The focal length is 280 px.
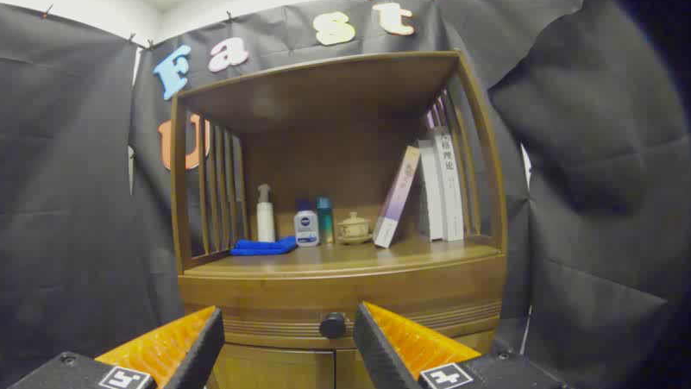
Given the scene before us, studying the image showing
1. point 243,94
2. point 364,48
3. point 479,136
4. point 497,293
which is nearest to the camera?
point 497,293

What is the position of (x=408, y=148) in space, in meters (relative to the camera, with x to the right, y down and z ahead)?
(0.141, -0.113, 0.592)

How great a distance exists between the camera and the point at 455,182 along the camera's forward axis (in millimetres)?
565

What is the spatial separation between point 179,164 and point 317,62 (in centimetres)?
33.1

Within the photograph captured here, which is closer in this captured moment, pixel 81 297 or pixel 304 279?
pixel 304 279

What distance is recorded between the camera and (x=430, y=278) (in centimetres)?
38.0

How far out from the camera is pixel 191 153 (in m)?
1.015

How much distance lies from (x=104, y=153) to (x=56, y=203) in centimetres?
36.8

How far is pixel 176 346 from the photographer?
8.1 centimetres

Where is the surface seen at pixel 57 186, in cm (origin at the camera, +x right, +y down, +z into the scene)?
(-102.7, -4.1, 58.7)

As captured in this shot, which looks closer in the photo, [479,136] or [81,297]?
[479,136]

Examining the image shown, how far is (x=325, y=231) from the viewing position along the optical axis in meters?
0.725

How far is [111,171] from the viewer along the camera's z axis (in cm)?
87.9

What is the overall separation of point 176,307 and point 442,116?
132.4cm

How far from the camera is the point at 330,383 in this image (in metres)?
0.368

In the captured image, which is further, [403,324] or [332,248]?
[332,248]

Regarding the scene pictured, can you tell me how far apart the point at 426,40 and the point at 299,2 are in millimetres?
852

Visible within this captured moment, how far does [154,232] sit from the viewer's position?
3.273ft

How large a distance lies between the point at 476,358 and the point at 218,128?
2.356ft

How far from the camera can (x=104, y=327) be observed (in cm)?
67.8

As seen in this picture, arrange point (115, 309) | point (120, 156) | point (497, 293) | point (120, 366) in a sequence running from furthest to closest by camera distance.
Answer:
point (120, 156)
point (115, 309)
point (497, 293)
point (120, 366)

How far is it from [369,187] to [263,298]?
45.9 centimetres

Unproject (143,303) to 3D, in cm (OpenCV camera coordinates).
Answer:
(-87.7, 57.4, 90.7)
